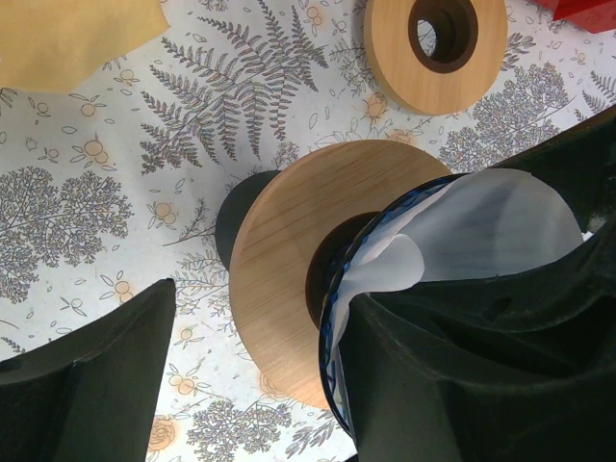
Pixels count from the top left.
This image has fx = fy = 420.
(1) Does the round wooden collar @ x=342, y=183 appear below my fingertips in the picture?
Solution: no
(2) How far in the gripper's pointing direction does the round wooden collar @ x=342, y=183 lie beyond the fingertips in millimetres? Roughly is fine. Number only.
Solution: 41
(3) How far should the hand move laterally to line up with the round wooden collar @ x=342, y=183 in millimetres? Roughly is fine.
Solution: right by 35
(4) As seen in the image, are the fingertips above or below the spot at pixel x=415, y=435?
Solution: above
